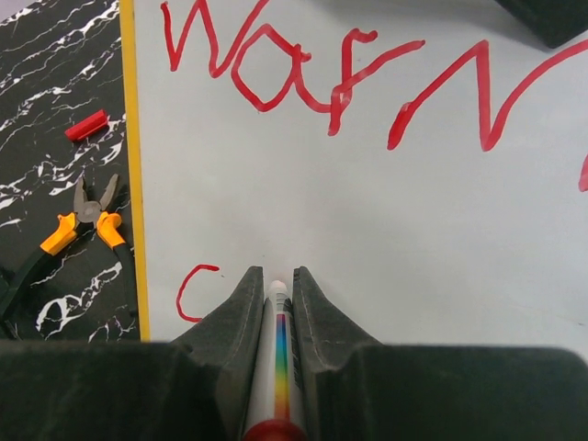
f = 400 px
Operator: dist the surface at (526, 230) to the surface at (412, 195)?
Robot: Looks like 4.0 cm.
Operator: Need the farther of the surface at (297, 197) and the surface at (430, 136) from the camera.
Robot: The surface at (297, 197).
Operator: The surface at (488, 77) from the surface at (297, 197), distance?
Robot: roughly 7.9 cm
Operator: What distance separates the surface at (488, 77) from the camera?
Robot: I'd say 12.7 cm.
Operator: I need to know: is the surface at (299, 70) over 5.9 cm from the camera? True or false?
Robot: true
